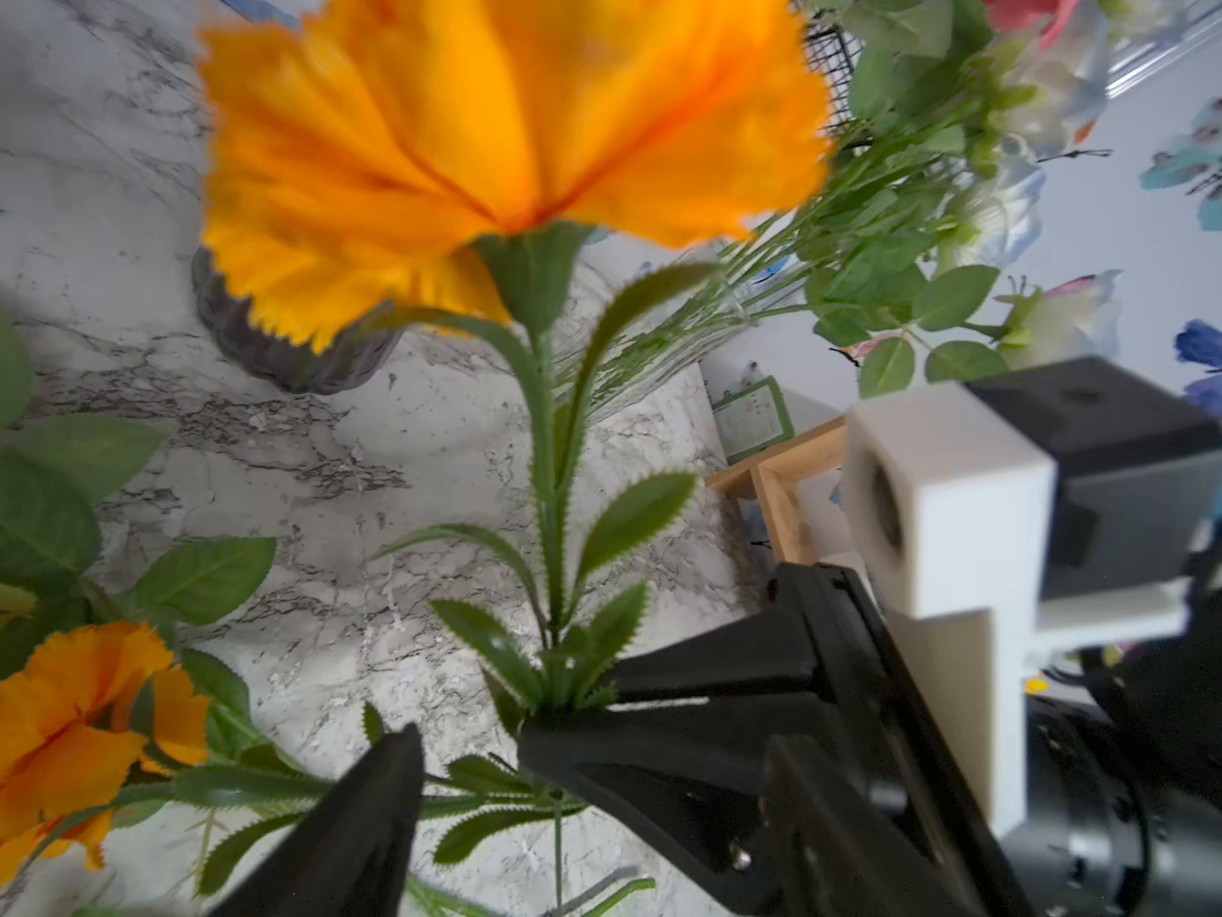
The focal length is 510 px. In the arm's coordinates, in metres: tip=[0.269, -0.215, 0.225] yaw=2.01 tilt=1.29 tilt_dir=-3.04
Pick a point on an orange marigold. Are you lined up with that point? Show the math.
Orange marigold: at (37, 759)
Where the gripper would land if it went straight down: (194, 833)
Gap right in the image: about -0.065 m
Gap up in the image: about 0.006 m
Image right, in the arm's axes = (cos(yaw), sin(yaw)) = (cos(2.01), sin(2.01)) = (-0.425, 0.905)
Image up, in the arm's axes = (-sin(yaw), cos(yaw)) = (-0.905, -0.425)
Move = gap right * image right + gap up * image up = -0.065 * (-0.425, 0.905) + 0.006 * (-0.905, -0.425) = (0.022, -0.061) m
New position = tip + move = (0.269, -0.215) + (0.022, -0.061) = (0.291, -0.276) m
Length of the move = sqrt(0.022^2 + (-0.061)^2) = 0.065 m
Lined up (within 0.02 m)? 0.065 >= 0.02, so no
